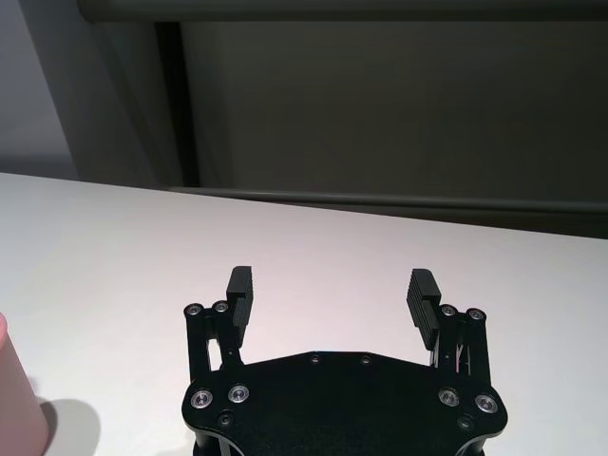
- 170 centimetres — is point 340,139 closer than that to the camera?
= Yes
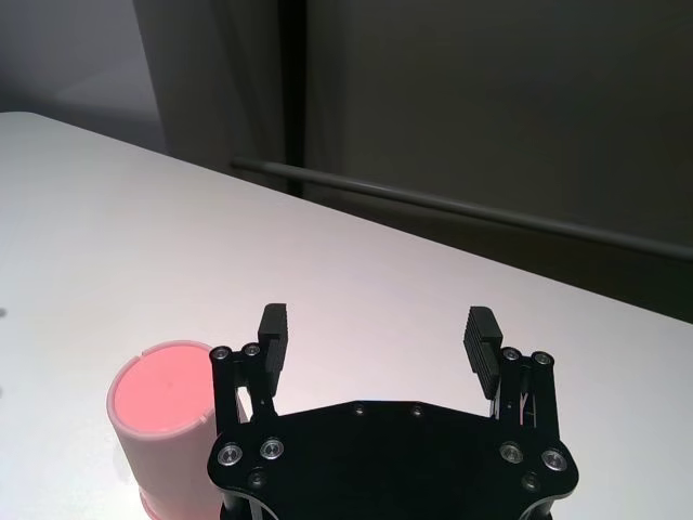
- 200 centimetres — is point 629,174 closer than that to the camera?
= Yes
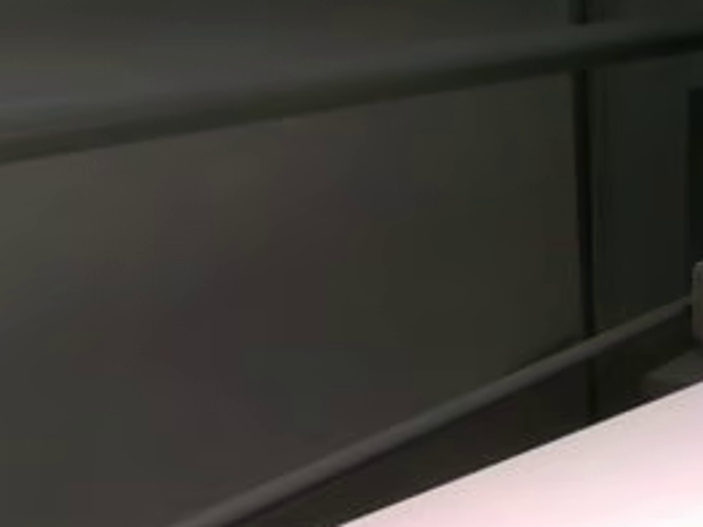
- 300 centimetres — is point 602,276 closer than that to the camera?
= Yes
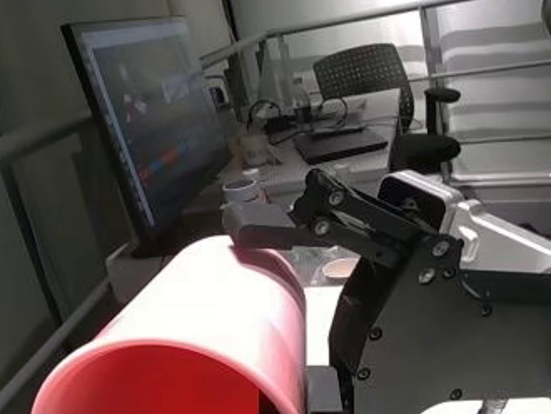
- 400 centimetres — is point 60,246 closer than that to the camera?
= Yes
